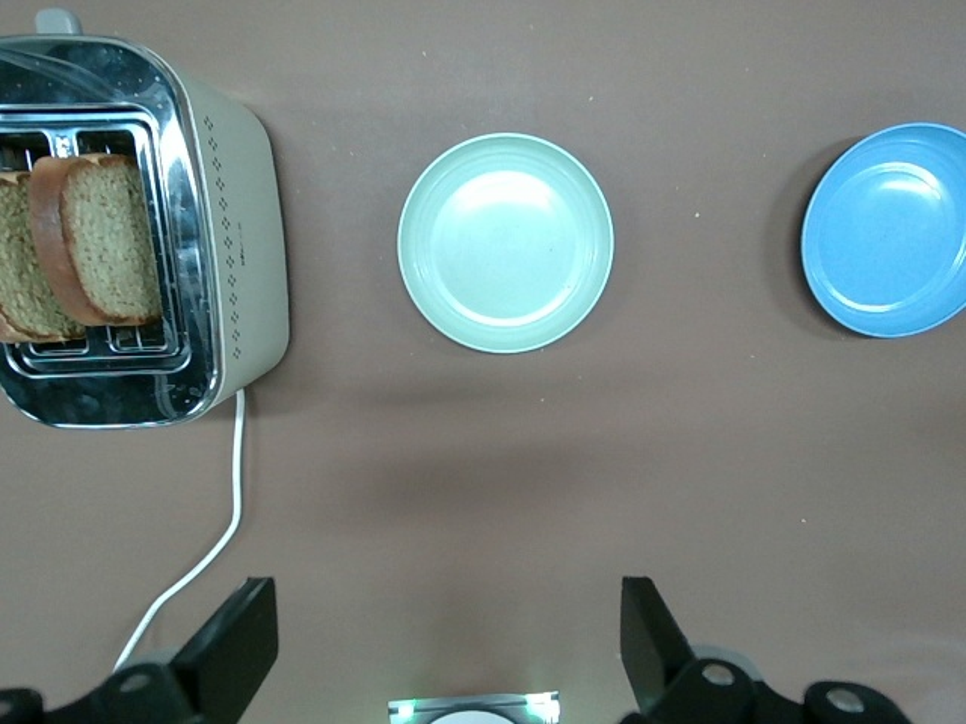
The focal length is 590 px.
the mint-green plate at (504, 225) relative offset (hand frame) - Right by 3 cm, up by 16 cm, forward by 41 cm.
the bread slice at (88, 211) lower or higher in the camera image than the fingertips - Higher.
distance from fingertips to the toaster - 38 cm.
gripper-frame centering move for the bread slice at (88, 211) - Left by 23 cm, up by 14 cm.
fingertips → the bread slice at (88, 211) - 33 cm.
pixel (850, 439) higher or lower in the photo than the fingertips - Higher.
